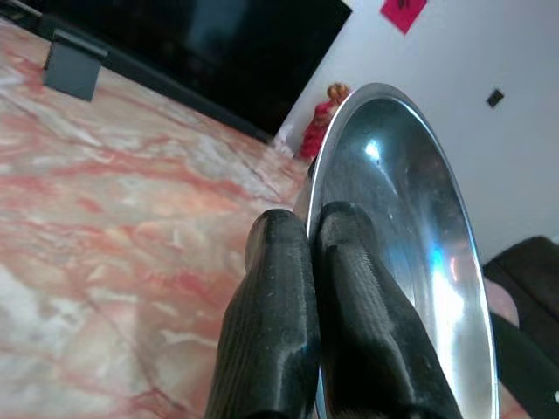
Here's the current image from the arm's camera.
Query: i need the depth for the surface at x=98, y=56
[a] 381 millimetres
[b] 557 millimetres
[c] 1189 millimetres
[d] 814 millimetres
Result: b
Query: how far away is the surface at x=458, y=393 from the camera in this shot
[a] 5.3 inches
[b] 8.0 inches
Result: b
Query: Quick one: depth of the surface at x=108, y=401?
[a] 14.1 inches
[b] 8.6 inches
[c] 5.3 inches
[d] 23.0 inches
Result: b
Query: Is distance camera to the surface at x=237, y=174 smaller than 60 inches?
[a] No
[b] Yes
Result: b
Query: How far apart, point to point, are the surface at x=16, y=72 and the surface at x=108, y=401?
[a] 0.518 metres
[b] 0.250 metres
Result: a
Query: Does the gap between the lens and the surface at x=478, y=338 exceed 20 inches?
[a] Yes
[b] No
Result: b
